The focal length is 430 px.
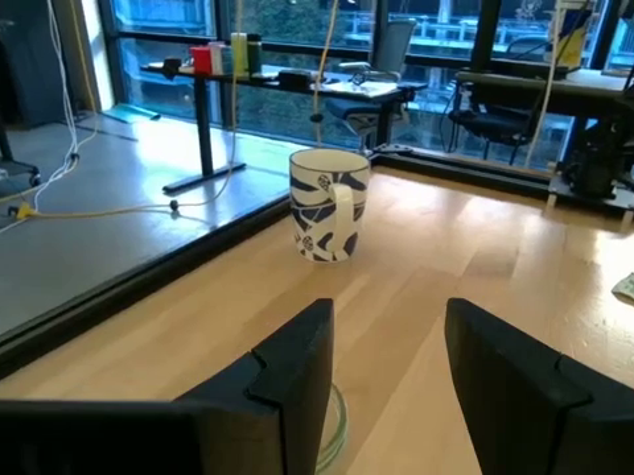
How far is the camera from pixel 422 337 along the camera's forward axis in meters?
0.366

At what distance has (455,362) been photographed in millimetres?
95

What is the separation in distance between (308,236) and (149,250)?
2014 mm

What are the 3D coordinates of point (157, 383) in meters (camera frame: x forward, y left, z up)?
(0.311, 0.114, -0.105)

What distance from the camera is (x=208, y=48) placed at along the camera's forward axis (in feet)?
7.876

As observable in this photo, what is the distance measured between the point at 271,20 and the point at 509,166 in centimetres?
341.5

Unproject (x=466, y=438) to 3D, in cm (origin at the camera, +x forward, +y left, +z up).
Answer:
(27.4, -9.9, -13.3)

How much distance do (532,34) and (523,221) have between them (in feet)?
9.723

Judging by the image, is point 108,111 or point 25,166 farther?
point 108,111

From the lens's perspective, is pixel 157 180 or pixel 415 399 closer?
pixel 415 399

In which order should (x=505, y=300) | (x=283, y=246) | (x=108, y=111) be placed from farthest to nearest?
(x=108, y=111) → (x=283, y=246) → (x=505, y=300)

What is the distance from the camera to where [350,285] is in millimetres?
438

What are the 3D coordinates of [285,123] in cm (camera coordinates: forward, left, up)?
(376.9, 26.6, 99.9)

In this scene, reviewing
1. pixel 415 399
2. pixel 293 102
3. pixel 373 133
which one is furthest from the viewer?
pixel 293 102

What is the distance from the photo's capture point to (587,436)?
50 mm

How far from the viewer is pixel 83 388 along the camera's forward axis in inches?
12.04

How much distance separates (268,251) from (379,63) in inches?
121.97

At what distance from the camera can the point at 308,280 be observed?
443 millimetres

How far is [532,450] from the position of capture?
0.207ft

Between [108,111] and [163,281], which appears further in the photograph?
[108,111]

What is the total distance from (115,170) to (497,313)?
345.8cm

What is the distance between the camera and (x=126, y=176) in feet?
10.632

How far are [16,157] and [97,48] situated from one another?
67.70 inches
